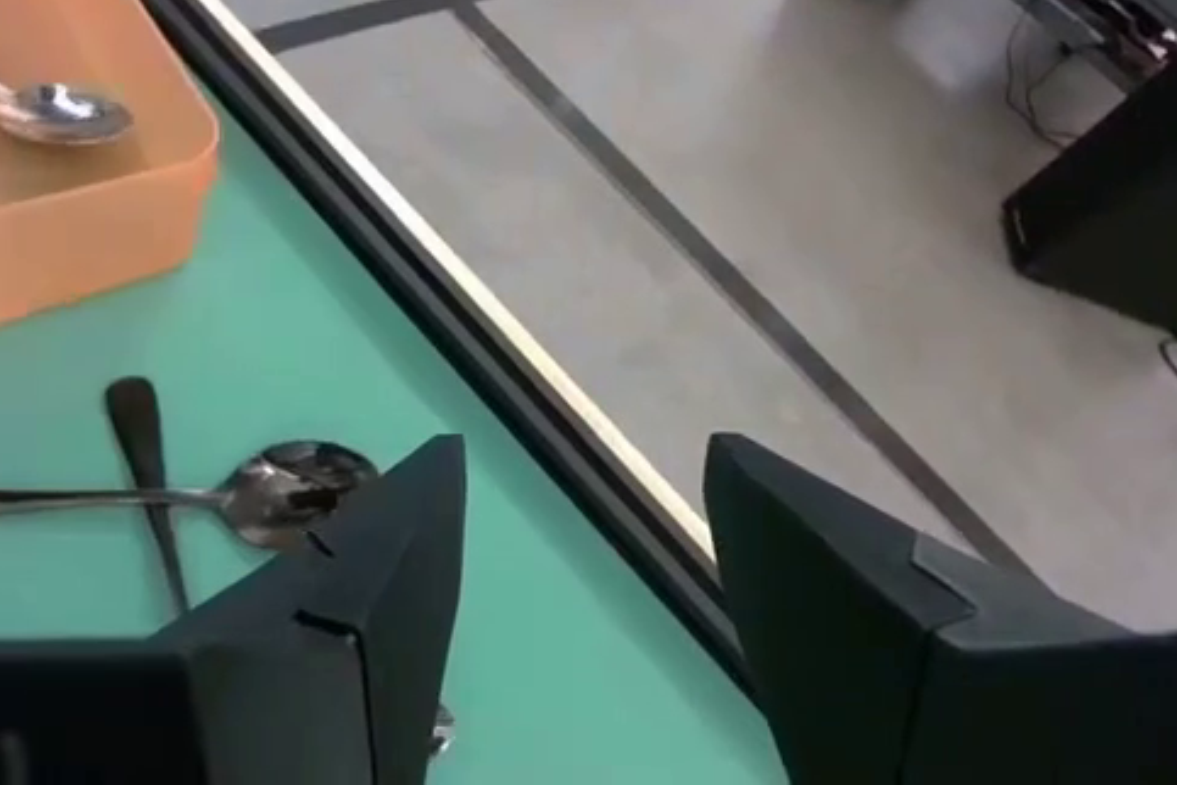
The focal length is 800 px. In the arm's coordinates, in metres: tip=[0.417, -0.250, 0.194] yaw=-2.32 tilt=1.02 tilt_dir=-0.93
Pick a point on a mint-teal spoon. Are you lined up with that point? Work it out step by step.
Mint-teal spoon: pixel (54, 115)
Where the gripper would land if lowered straight down: (399, 739)
Gap right in the image ≈ -0.165 m
Gap up in the image ≈ 0.213 m
Image right, in the arm's axes = (cos(yaw), sin(yaw)) = (cos(-2.32), sin(-2.32)) = (-0.681, -0.732)
Image up, in the arm's axes = (-sin(yaw), cos(yaw)) = (0.732, -0.681)
Move = gap right * image right + gap up * image up = -0.165 * (-0.681, -0.732) + 0.213 * (0.732, -0.681) = (0.268, -0.024) m
New position = tip + move = (0.417, -0.250) + (0.268, -0.024) = (0.685, -0.274) m
Length of the move = sqrt(0.268^2 + (-0.024)^2) = 0.269 m
Lined up (within 0.02 m)? 0.269 >= 0.02, so no
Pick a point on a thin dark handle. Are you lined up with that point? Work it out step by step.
Thin dark handle: pixel (130, 393)
Where the gripper would land if lowered straight down: (399, 739)
Gap right in the image ≈ -0.109 m
Gap up in the image ≈ 0.106 m
Image right, in the arm's axes = (cos(yaw), sin(yaw)) = (cos(-2.32), sin(-2.32)) = (-0.681, -0.732)
Image up, in the arm's axes = (-sin(yaw), cos(yaw)) = (0.732, -0.681)
Move = gap right * image right + gap up * image up = -0.109 * (-0.681, -0.732) + 0.106 * (0.732, -0.681) = (0.152, 0.008) m
New position = tip + move = (0.417, -0.250) + (0.152, 0.008) = (0.569, -0.242) m
Length of the move = sqrt(0.152^2 + 0.008^2) = 0.152 m
Lined up (within 0.02 m)? 0.152 >= 0.02, so no
